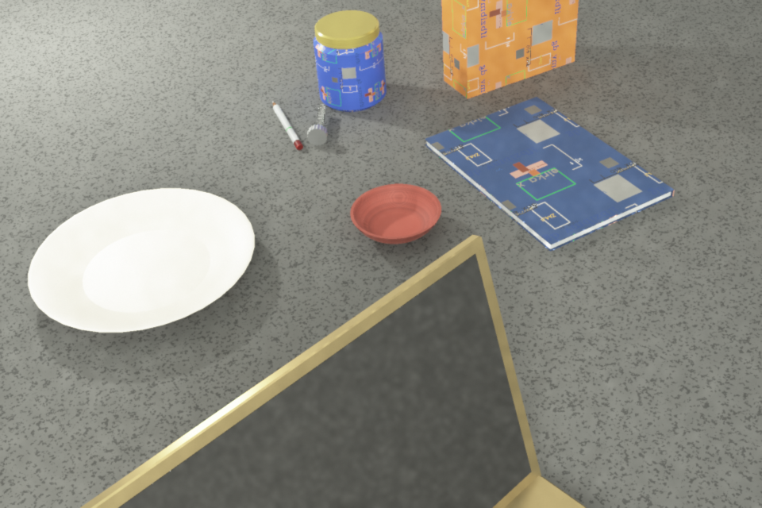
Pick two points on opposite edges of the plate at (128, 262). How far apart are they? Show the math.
True size: about 22.2 cm
Endpoints: (29, 288), (252, 232)
Apparent size = sqrt((252 - 29)^2 + (288 - 232)^2) = 230 px
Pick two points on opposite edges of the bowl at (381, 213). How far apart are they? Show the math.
True size: about 9.2 cm
Endpoints: (350, 213), (440, 213)
Apparent size = 440 - 350 = 90 px
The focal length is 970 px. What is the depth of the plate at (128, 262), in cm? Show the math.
Distance = focal length * true size / apparent size = 970 * 22.2 / 230 = 93.6 cm
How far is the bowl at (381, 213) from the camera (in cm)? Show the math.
Distance = focal length * true size / apparent size = 970 * 9.2 / 90 = 99.2 cm
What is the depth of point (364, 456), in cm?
61.6
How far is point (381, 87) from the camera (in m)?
1.19
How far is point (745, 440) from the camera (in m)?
0.77
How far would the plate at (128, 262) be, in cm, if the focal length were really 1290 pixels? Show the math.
Distance = focal length * true size / apparent size = 1290 * 22.2 / 230 = 124.5 cm
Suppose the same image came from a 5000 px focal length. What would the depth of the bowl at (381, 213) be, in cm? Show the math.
Distance = focal length * true size / apparent size = 5000 * 9.2 / 90 = 511.1 cm
